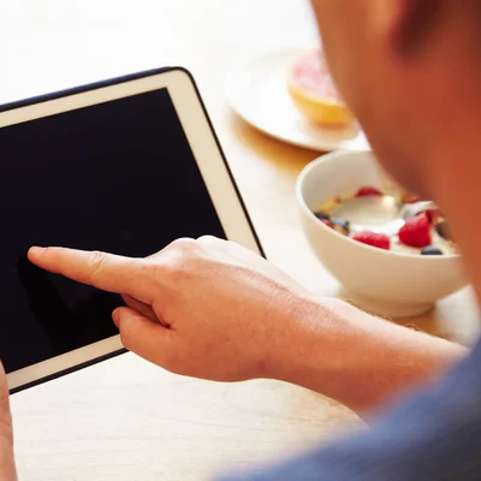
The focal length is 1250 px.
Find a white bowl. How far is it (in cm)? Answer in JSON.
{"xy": [366, 261], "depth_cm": 95.7}
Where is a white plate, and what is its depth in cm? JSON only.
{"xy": [279, 107], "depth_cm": 124.3}
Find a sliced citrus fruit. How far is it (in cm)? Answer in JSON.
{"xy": [316, 91], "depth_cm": 121.5}
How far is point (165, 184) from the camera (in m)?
0.91
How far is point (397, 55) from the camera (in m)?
0.62
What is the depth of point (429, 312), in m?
1.01
